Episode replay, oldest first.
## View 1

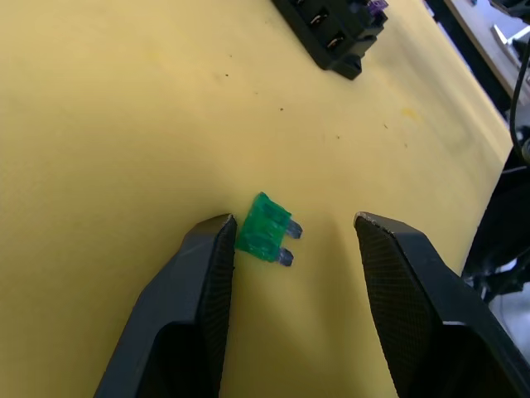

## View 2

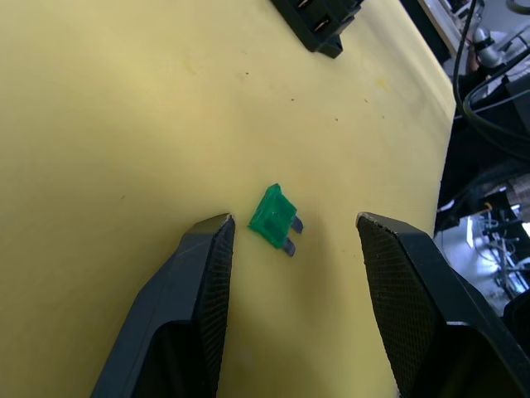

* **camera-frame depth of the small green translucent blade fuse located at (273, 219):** 10.6 centimeters
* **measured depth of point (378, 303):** 8.3 centimeters
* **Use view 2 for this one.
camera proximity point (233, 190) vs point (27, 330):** Point (27, 330)
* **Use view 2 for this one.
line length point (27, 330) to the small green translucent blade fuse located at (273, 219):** 6.8 centimeters
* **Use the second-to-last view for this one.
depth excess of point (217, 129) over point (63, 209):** 3.8 centimeters
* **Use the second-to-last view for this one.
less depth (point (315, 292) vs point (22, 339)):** Point (22, 339)
